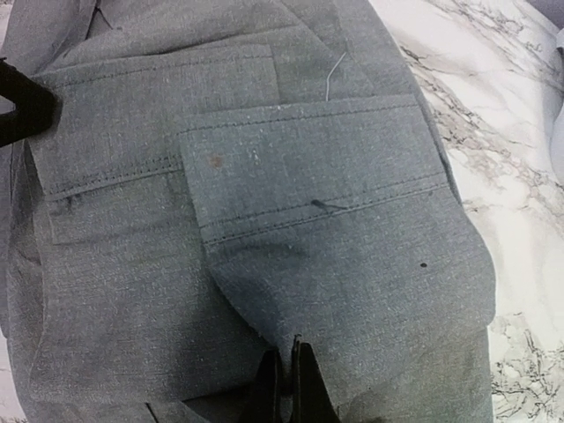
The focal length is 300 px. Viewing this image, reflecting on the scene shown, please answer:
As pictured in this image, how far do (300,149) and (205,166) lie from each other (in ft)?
0.126

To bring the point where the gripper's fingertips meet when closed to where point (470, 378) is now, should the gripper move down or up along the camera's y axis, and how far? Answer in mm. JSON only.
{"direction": "down", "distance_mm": 33}

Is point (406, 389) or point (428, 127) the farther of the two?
point (428, 127)

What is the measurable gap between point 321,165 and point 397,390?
0.109m

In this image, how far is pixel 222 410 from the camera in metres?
0.105

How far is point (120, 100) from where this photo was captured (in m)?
0.109

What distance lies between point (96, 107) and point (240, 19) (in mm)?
74

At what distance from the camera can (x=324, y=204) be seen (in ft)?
0.387

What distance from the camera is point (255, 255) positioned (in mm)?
110

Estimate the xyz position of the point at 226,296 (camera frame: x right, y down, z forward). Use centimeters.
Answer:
(-1.8, 3.3, 11.0)

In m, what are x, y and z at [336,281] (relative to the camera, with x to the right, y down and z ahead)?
(0.023, 0.027, 0.109)

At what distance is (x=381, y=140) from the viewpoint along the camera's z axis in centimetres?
12.8

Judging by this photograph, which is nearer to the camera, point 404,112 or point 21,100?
point 21,100

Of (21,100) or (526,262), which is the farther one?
(526,262)

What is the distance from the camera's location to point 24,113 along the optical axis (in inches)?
3.20

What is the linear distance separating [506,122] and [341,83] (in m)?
0.129

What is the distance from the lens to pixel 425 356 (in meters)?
0.116

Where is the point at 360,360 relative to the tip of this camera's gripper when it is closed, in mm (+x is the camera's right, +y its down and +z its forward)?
(31, 4, 6)

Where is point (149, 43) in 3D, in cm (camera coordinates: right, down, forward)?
(-5.5, -7.2, 11.1)

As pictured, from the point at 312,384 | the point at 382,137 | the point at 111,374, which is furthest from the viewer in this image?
the point at 382,137

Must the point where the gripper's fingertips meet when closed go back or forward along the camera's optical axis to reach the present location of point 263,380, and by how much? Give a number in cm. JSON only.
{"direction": "back", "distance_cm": 2.0}

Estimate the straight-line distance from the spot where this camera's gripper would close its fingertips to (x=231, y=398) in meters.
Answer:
0.034

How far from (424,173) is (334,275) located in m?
0.064

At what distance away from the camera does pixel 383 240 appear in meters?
0.116

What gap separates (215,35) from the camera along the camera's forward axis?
4.68 inches

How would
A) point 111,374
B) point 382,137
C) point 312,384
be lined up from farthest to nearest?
point 382,137 → point 111,374 → point 312,384
